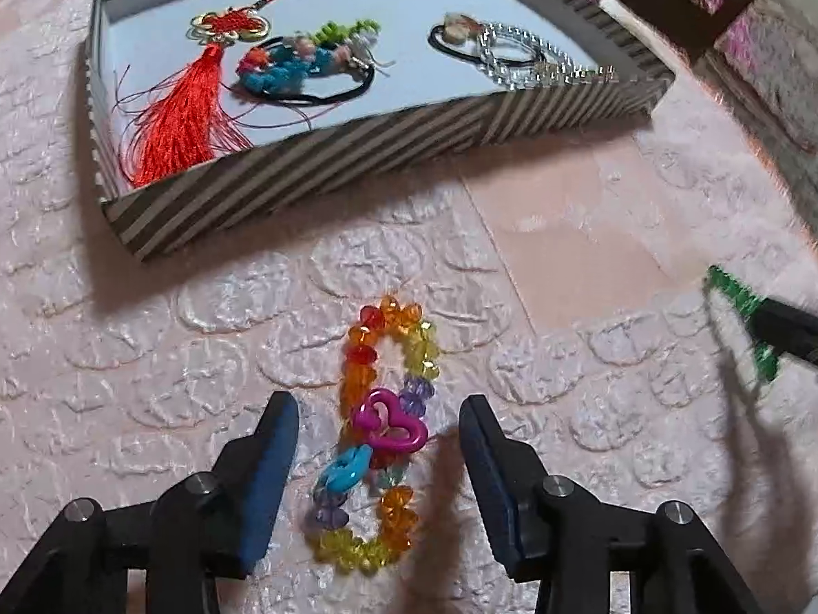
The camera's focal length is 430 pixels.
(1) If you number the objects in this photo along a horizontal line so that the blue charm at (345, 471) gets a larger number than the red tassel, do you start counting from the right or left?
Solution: Left
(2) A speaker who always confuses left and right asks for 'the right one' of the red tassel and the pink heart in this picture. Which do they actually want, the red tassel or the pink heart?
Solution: The red tassel
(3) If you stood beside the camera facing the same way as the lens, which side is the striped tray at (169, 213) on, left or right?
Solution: Left
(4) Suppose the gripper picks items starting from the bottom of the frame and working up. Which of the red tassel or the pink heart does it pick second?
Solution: The red tassel
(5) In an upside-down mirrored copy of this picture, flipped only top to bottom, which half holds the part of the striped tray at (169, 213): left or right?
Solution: Left
